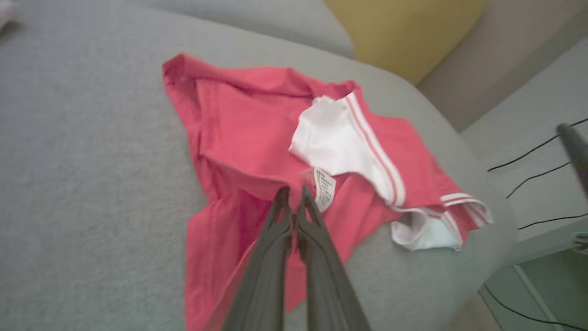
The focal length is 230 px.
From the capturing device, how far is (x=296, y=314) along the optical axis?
0.511ft

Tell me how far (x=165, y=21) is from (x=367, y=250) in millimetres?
352

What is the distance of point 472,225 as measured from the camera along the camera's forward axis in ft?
1.002

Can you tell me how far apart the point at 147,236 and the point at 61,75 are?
151 millimetres

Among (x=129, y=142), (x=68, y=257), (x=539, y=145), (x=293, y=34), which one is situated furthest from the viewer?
(x=539, y=145)

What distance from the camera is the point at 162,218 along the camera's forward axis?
5.77 inches

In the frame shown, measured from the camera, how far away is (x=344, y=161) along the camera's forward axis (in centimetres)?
22.4

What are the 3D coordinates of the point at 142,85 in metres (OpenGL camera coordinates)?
(-0.134, 0.080, -0.193)

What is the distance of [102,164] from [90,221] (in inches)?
1.55

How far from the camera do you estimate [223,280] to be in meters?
0.139

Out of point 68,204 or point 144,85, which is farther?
point 144,85

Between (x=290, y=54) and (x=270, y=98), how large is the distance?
0.562 ft

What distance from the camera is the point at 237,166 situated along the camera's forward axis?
6.51 inches

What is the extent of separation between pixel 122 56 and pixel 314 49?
32.7 centimetres

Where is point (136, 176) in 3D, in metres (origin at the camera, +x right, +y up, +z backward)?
(-0.108, 0.000, -0.152)

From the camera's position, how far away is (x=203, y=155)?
169mm

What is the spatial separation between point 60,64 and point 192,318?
0.222 m

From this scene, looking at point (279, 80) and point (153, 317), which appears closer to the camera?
point (153, 317)

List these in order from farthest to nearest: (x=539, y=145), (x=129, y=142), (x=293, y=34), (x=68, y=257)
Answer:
(x=539, y=145) → (x=293, y=34) → (x=129, y=142) → (x=68, y=257)

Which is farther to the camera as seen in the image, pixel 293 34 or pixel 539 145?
pixel 539 145

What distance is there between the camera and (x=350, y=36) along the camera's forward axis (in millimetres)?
737

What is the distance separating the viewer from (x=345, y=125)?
265mm

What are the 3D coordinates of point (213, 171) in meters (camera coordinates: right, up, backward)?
(-0.061, 0.004, -0.169)
